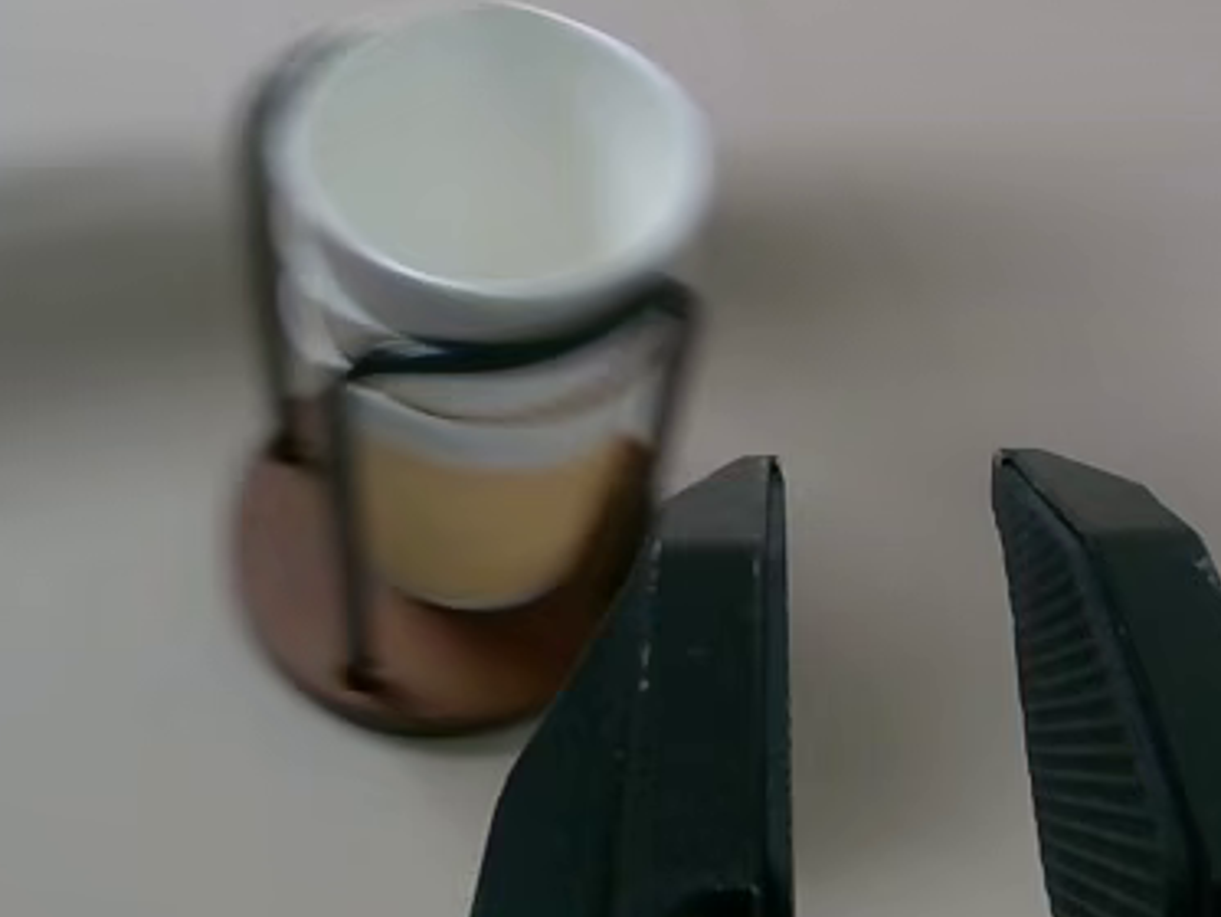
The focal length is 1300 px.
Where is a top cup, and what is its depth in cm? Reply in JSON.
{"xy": [492, 168], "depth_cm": 21.9}
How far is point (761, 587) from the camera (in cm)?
7.5
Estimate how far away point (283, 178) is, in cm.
20.4
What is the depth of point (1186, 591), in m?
0.074
